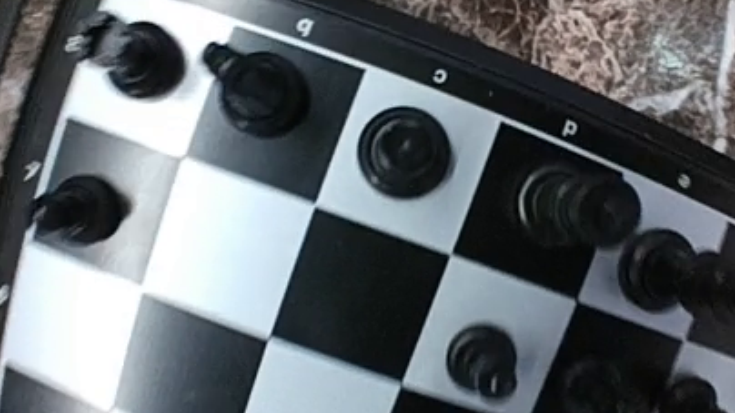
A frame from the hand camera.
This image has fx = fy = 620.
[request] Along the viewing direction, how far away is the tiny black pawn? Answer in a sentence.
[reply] The camera's distance to the tiny black pawn comes out to 13.6cm.
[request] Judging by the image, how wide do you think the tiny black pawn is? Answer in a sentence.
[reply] The true width of the tiny black pawn is 1.6cm.
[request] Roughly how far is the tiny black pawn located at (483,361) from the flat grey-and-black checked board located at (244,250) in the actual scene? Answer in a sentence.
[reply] The actual distance between the tiny black pawn and the flat grey-and-black checked board is close to 5.8cm.
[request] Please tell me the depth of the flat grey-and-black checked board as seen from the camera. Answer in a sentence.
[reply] Relative to the camera, the flat grey-and-black checked board sits at a depth of 13.3cm.
